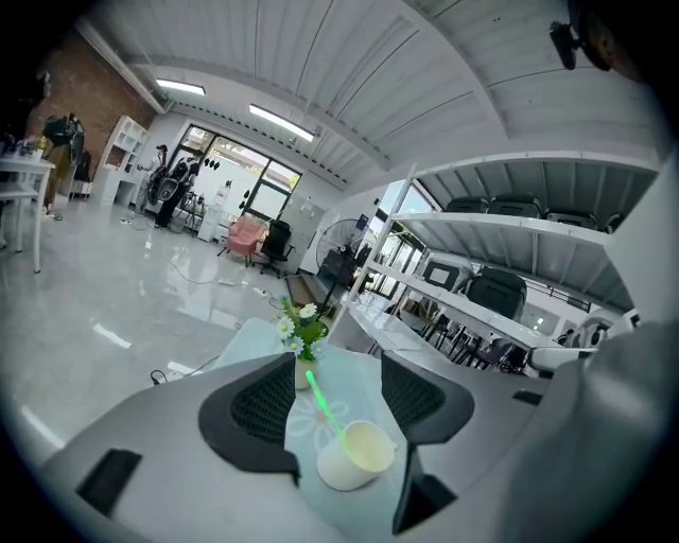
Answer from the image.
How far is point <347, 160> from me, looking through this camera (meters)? Point <347, 160> sits about 3.00 m away.
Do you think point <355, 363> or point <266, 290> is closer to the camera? That's point <355, 363>.
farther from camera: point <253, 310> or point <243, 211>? Point <243, 211> lies farther out.
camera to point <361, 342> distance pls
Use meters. Depth: 1.98 m.
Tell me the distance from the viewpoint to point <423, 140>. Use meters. It's roughly 1.65 m from the lens.
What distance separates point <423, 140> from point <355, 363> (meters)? Around 2.62 m.
